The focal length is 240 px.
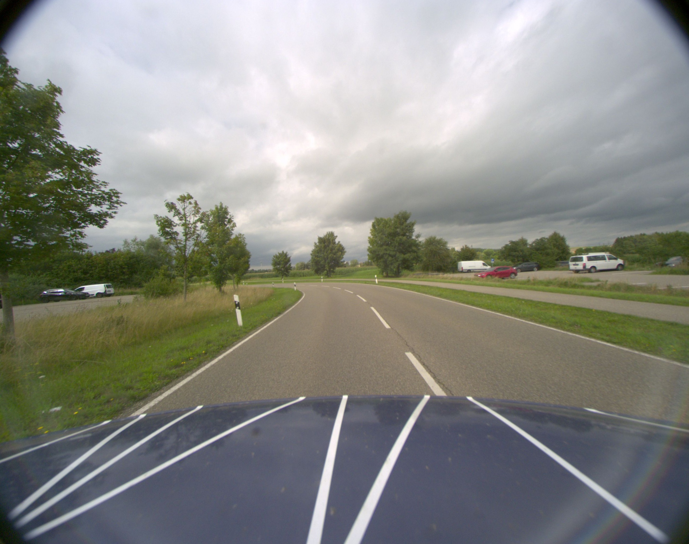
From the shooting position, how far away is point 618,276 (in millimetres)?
20781

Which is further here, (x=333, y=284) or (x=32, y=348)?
(x=333, y=284)

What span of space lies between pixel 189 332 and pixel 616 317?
14.0 meters

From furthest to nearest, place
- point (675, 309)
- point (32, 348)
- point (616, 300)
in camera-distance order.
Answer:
point (616, 300) → point (675, 309) → point (32, 348)

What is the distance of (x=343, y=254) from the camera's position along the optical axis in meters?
57.2

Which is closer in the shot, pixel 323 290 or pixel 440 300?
pixel 440 300

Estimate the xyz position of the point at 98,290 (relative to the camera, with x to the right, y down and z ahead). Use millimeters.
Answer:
(-32806, 2037, 32079)

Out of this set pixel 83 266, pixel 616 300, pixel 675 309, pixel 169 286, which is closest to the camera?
pixel 675 309

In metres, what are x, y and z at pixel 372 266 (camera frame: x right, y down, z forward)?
(7.97, -2.40, 73.98)

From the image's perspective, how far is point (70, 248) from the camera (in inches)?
290

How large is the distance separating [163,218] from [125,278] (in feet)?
128

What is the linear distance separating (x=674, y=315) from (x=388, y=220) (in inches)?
1457

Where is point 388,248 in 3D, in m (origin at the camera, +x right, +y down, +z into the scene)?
(6.90, -4.26, 39.18)

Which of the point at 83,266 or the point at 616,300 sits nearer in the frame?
the point at 616,300

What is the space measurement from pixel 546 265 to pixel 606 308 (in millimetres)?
33698

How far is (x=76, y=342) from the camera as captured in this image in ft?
21.9

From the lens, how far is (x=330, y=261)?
56.2m

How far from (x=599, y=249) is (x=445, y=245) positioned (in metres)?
28.3

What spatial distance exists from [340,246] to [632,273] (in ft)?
145

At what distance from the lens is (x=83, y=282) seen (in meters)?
36.6

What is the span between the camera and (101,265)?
3849 centimetres

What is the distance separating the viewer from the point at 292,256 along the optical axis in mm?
70749

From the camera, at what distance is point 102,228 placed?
674 cm
